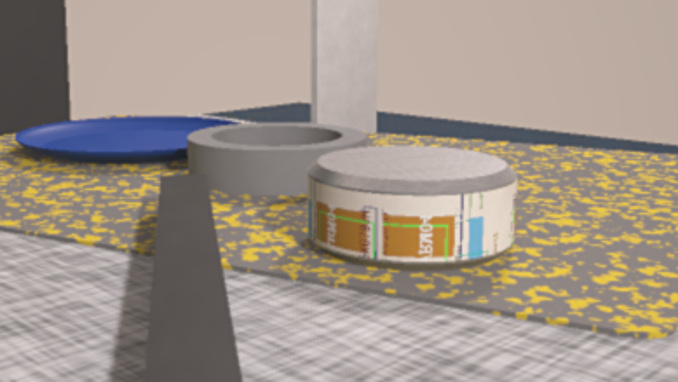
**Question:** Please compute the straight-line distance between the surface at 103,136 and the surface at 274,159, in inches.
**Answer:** 8.7 inches

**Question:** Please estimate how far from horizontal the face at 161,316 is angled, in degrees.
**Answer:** 0°

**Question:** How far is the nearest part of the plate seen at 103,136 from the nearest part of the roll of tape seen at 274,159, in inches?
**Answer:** 0.2 inches

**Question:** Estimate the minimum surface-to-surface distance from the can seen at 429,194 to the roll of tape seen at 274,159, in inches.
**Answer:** 2.3 inches

